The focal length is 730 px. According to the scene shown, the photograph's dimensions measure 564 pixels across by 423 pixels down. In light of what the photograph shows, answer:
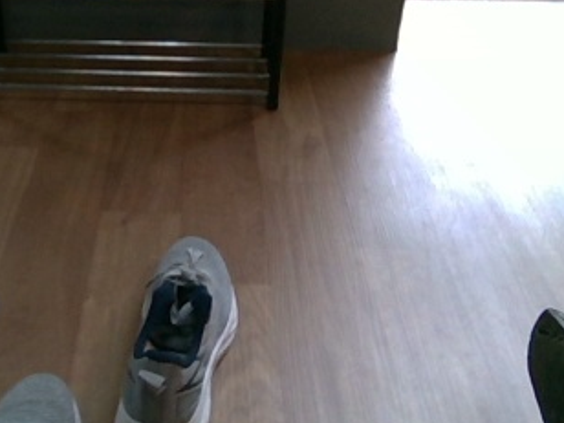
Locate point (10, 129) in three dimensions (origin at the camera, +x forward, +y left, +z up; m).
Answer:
(1.049, 0.408, 0.123)

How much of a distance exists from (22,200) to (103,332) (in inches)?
10.14

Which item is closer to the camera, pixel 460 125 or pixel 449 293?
pixel 449 293

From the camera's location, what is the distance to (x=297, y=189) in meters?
0.993

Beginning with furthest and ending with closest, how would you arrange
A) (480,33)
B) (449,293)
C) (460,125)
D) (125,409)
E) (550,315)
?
(480,33) > (460,125) > (449,293) > (125,409) > (550,315)

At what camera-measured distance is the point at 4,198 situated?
91.1cm

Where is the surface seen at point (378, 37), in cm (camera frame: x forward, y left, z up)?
(137.3, -17.5, 32.3)

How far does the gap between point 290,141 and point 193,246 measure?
343mm

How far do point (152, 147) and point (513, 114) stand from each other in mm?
581

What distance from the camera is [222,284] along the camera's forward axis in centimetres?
76.3

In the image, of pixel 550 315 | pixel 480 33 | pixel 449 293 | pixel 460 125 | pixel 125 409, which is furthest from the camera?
pixel 480 33

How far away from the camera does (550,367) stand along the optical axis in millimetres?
101

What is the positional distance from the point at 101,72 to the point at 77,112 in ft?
0.454

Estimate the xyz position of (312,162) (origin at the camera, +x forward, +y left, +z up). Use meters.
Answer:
(1.052, -0.040, 0.071)

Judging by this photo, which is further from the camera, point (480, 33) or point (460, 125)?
point (480, 33)

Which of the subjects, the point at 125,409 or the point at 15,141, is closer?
the point at 125,409

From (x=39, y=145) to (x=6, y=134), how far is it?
6.5cm

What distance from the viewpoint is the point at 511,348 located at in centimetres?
80.3

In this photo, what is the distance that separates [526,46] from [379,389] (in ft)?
3.048

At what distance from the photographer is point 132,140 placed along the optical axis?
1.054m

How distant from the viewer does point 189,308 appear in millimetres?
676

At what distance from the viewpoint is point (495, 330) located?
2.689 feet

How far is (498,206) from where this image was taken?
1.007m
